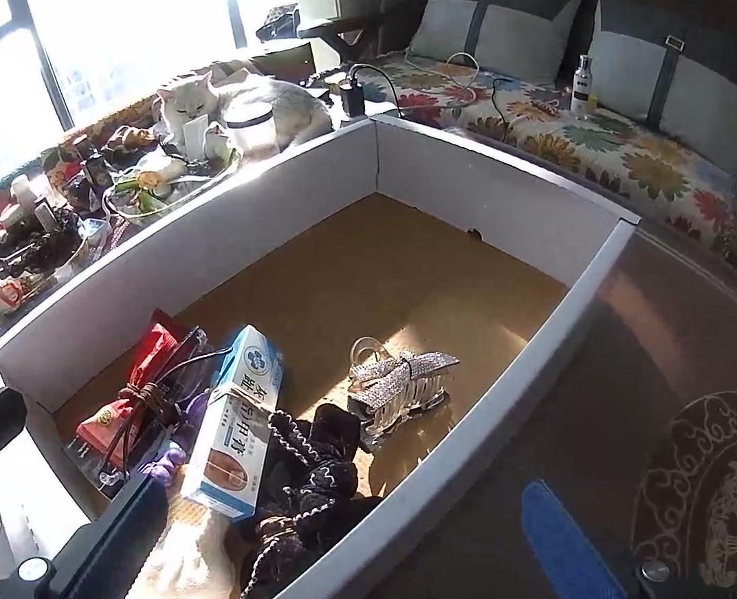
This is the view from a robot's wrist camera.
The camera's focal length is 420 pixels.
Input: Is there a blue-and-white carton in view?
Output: yes
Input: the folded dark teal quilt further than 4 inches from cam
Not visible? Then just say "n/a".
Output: n/a
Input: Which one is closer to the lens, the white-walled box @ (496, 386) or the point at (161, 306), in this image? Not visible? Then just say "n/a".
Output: the white-walled box @ (496, 386)
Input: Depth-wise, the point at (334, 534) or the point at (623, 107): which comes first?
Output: the point at (334, 534)
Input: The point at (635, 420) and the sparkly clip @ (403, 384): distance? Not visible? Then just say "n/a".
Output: roughly 7.9 inches
